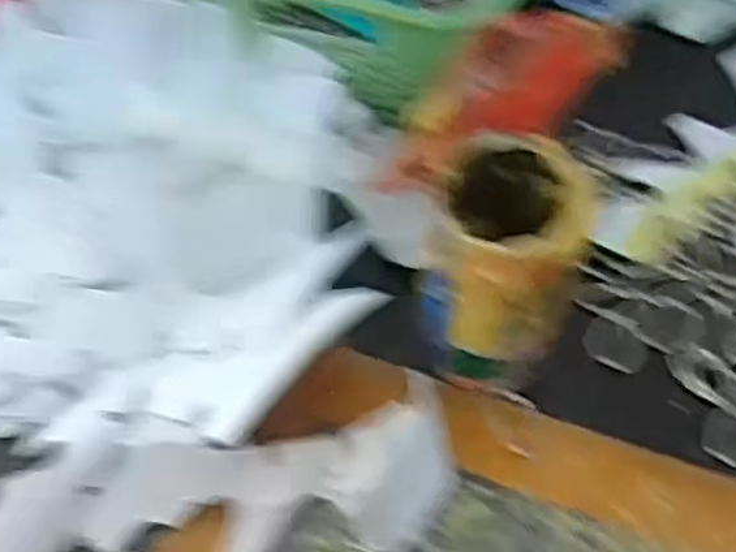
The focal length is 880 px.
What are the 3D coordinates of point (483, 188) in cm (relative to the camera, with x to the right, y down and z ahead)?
(5.3, -4.0, 40.5)

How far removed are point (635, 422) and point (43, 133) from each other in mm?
356

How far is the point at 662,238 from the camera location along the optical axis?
49.9cm

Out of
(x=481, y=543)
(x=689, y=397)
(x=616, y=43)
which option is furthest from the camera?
(x=689, y=397)

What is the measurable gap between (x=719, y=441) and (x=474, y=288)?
0.524 ft

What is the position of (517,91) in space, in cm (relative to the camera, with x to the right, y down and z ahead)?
(6.1, -7.5, 35.9)

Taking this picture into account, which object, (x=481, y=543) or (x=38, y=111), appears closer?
(x=481, y=543)

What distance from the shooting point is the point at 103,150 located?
494 millimetres

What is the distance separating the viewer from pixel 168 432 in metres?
0.406

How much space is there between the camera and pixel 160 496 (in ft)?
1.328

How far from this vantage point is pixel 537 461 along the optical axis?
426mm

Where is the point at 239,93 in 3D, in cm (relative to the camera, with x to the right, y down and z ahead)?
(-7.0, -10.0, 48.2)

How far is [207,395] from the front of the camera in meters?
0.409

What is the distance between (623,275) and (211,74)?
249 mm

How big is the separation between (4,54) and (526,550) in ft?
1.268

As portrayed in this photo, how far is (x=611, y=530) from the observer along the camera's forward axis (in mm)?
404

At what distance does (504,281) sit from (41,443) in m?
0.234

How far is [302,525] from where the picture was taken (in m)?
0.402

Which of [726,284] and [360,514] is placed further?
[726,284]

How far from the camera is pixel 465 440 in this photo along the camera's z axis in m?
0.427

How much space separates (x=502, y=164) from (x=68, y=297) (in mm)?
231

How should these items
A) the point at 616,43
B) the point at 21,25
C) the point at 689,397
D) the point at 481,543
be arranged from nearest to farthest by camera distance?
1. the point at 616,43
2. the point at 481,543
3. the point at 689,397
4. the point at 21,25
